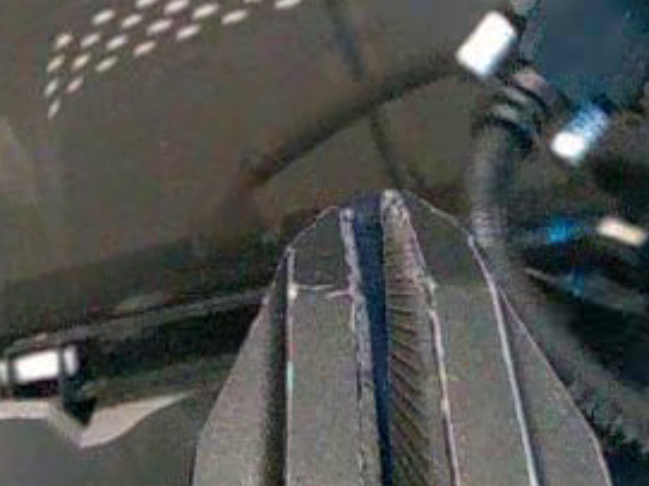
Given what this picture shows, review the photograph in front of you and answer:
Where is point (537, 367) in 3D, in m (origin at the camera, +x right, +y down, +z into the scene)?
(0.017, 0.010, 0.083)

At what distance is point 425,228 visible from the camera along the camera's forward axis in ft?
0.310

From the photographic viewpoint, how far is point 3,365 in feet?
1.475

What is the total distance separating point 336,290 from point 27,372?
0.386 meters

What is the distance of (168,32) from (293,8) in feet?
0.186

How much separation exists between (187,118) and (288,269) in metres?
0.357

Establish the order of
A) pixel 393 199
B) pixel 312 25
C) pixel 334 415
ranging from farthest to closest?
1. pixel 312 25
2. pixel 393 199
3. pixel 334 415

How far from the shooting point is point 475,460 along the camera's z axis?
0.246 ft

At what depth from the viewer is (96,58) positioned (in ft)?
1.405

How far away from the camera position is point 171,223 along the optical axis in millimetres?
456

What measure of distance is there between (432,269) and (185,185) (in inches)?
14.57

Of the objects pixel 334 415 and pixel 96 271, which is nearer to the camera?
pixel 334 415

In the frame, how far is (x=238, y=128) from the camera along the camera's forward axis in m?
0.443

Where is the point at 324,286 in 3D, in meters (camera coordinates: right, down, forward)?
(0.000, 0.004, 0.090)

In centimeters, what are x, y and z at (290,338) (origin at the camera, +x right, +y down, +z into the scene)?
(-0.3, 0.8, 8.4)

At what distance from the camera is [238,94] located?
438 millimetres

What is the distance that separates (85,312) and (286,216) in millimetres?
105

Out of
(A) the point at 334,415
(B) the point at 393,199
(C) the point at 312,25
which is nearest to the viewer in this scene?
(A) the point at 334,415

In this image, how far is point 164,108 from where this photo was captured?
438 millimetres

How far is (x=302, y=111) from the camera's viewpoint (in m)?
0.443

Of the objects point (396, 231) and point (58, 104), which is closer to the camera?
point (396, 231)

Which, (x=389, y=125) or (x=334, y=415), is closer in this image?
(x=334, y=415)
